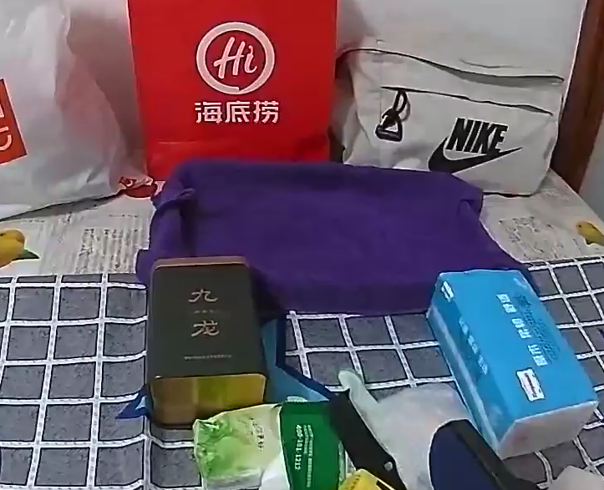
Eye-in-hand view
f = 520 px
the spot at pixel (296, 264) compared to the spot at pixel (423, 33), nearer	the spot at pixel (296, 264)
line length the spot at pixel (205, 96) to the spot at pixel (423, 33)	299 millimeters
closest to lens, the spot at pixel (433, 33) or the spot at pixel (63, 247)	the spot at pixel (63, 247)
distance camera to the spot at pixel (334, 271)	445 millimeters
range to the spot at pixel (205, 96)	561 millimeters
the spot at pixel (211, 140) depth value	594 millimeters
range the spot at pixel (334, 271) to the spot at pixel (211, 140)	248 millimeters
